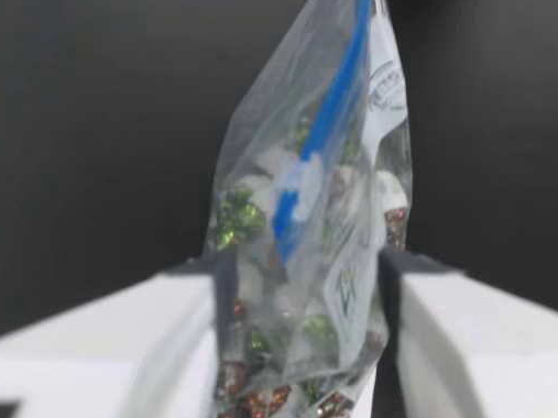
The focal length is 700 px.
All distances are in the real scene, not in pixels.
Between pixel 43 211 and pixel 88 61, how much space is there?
10.9 centimetres

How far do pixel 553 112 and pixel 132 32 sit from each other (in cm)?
25.8

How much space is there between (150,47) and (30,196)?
124 millimetres

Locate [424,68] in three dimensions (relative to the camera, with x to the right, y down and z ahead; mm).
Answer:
(90, -87, 433)

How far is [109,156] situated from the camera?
0.372m

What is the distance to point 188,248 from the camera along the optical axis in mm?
341

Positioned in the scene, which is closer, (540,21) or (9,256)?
(9,256)

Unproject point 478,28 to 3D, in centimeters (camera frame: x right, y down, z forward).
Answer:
(13.2, -12.0, 46.2)

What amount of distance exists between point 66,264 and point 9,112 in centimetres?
10.6

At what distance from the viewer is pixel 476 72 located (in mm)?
435

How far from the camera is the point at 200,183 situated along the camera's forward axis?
36.5cm

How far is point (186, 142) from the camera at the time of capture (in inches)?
15.01

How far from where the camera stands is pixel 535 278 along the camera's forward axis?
34.4 cm

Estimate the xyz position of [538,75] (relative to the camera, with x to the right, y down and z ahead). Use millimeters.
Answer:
(163, -84, 437)

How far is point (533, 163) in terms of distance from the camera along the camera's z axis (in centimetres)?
39.1

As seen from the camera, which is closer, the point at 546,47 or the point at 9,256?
the point at 9,256

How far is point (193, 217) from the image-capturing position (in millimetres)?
352

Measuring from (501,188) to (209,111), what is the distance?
16.6 centimetres

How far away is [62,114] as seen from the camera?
0.388m

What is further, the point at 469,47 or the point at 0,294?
the point at 469,47

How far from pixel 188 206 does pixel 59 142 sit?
8.0 cm
